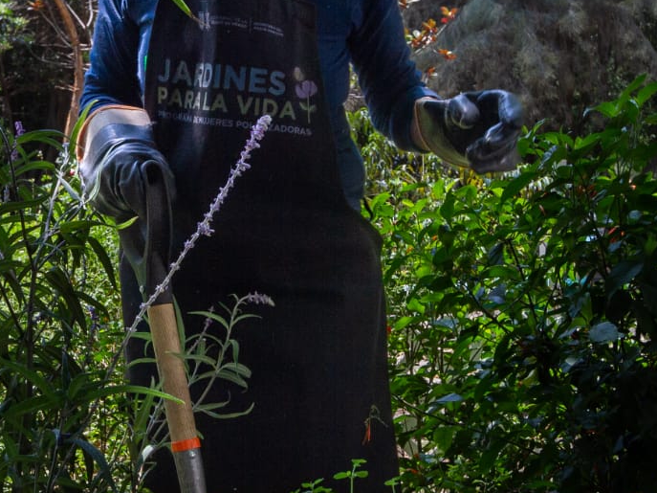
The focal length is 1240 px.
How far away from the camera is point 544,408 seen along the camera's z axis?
209cm

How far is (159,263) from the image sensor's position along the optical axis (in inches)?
64.2

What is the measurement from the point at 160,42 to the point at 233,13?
5.2 inches

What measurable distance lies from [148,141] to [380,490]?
0.69 m

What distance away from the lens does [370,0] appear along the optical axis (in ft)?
6.99

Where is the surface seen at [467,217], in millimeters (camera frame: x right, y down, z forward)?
(258, -55, 2358)

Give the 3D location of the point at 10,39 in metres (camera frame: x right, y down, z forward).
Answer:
(-4.23, -2.74, 16.11)

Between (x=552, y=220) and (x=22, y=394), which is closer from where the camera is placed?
(x=22, y=394)

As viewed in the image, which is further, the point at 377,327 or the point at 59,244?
the point at 377,327

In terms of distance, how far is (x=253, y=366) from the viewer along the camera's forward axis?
6.43 feet

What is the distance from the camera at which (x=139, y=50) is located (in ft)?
6.75

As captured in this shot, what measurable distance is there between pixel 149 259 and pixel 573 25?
57.8ft

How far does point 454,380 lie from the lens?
2363 millimetres

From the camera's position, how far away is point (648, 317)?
6.43ft

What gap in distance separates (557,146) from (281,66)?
47cm

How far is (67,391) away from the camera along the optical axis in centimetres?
139

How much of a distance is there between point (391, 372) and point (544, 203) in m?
0.71

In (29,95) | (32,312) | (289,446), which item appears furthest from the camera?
(29,95)

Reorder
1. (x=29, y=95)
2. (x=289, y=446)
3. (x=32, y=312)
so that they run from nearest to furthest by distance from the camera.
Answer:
(x=32, y=312) → (x=289, y=446) → (x=29, y=95)

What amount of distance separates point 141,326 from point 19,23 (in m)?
13.9

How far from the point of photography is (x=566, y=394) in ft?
6.73

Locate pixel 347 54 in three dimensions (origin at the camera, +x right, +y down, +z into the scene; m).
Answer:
(0.03, -0.34, 2.17)

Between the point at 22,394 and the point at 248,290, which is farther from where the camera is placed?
the point at 248,290
